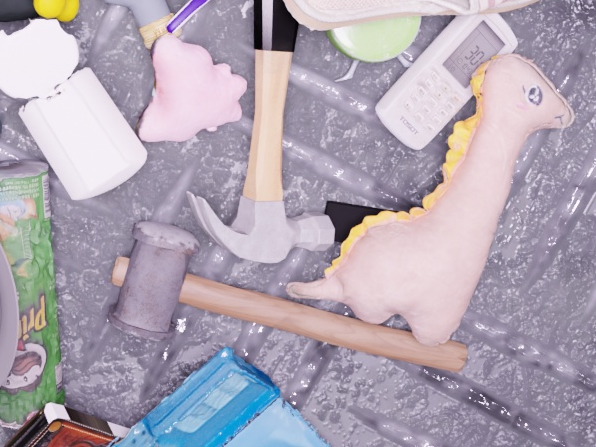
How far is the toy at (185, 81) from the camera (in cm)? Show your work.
Edges: (141, 115), (242, 115)
Physical span ≈ 8.7 cm
Apparent span = 242 - 141 = 101 px
Focal length ≈ 920 px
Distance = focal length · physical span / apparent span = 920 · 8.7 / 101 = 79.2 cm
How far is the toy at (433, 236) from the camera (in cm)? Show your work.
Edges: (560, 93), (361, 319)
Physical span ≈ 25.8 cm
Apparent span = √((560 - 361)² + (319 - 93)²) = 301 px
Distance = focal length · physical span / apparent span = 920 · 25.8 / 301 = 78.9 cm
